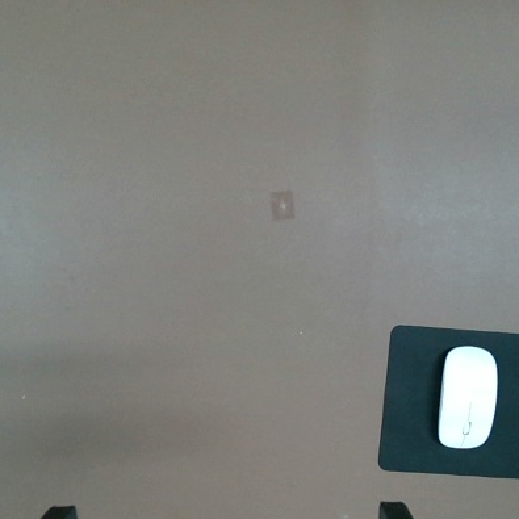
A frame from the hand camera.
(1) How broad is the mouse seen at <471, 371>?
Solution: 6.0 cm
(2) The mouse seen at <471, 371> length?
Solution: 11.1 cm
